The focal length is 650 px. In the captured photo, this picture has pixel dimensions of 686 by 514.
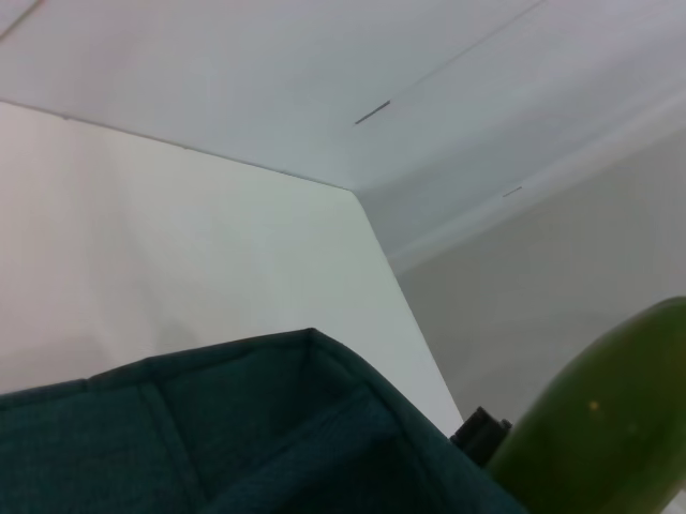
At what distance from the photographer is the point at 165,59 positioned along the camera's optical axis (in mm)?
455

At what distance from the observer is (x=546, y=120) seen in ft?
3.11

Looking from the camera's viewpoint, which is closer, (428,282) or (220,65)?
(220,65)

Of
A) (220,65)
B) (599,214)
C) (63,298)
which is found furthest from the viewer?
(599,214)

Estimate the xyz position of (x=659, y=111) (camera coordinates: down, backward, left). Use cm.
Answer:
(-26.3, -116.5, -57.1)

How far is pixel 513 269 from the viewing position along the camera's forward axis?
1.59 meters

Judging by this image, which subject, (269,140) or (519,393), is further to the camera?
(519,393)

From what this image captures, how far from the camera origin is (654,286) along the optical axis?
1.48 meters

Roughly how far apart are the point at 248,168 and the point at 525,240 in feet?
3.43

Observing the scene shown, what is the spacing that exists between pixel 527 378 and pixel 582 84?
36.62 inches

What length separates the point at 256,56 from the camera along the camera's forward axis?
0.49 m

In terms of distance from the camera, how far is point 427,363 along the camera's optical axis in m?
0.86

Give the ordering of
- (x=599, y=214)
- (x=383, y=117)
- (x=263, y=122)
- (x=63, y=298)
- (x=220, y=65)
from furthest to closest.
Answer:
(x=599, y=214), (x=383, y=117), (x=263, y=122), (x=220, y=65), (x=63, y=298)

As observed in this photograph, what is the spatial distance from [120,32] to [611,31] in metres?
0.54

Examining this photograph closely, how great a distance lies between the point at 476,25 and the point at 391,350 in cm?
37.9

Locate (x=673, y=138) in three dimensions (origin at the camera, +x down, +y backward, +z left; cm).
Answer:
(-26.5, -143.3, -73.2)

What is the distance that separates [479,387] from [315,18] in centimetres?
133.3

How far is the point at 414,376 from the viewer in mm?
805

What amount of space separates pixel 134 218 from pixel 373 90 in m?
0.27

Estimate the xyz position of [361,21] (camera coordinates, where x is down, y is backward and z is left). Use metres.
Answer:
(-0.184, -0.506, -0.019)

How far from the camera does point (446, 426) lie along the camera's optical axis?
0.83m

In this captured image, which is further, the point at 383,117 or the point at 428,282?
the point at 428,282

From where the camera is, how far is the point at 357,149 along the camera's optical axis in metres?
0.77
